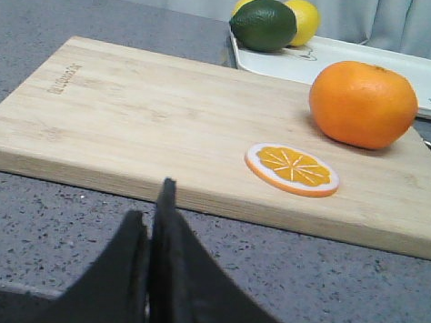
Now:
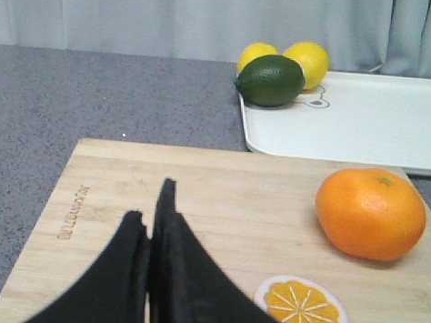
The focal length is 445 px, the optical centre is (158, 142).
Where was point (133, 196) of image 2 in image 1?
[125, 78]
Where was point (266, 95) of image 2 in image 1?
[259, 37]
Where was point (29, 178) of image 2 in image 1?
[17, 60]
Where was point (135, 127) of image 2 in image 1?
[127, 45]
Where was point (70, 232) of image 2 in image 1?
[61, 90]
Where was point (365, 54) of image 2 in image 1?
[351, 30]
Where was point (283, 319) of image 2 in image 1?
[274, 169]
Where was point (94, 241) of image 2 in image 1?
[85, 99]
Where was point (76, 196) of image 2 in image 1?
[68, 69]
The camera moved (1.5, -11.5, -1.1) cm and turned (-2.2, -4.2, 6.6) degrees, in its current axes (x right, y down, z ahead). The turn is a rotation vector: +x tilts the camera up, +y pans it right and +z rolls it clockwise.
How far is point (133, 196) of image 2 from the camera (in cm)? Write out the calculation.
In image 1: (125, 78)
Lens distortion: small
With the camera's turn undone = (125, 78) rotated by (2.2, 4.2, -6.6) degrees = (149, 63)
Disparity in y = 63 - 196 = -133 px
Pixels from centre = 63 - 142 = -79 px
Depth = (focal length * move down - pixels from centre * move ahead) / disparity = (445 * (-11.5) - (-79) * (-1.1)) / (-133) = (-5117.5 - 86.9) / (-133) = -5204.4 / (-133) = 39.1 cm
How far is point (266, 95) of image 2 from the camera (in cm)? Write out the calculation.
In image 1: (259, 37)
Lens distortion: small
With the camera's turn undone = (259, 37) rotated by (2.2, 4.2, -6.6) degrees = (281, 3)
Disparity in y = 3 - 95 = -92 px
Pixels from centre = 3 - 142 = -139 px
Depth = (focal length * move down - pixels from centre * move ahead) / disparity = (445 * (-11.5) - (-139) * (-1.1)) / (-92) = (-5117.5 - 152.9) / (-92) = -5270.4 / (-92) = 57.3 cm
